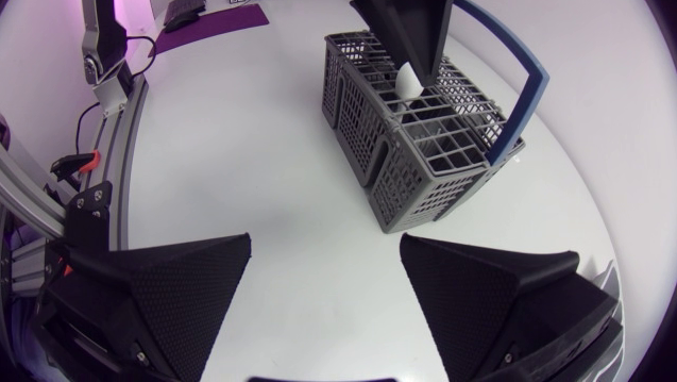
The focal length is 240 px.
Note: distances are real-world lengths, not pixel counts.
Measured point to point, the spot at column 297, row 103 and the spot at column 358, row 118 are 15.1 centimeters apart.
The spot at column 358, row 118 has a depth from the camera of 24.2 centimeters.
The camera is separated from the spot at column 287, row 374 by 17.6 centimeters.
Between the spot at column 297, row 103 and the spot at column 246, row 45, the more distant from the lens is the spot at column 246, row 45.
Looking through the camera, the spot at column 216, row 364 is about 16.8 centimeters away.
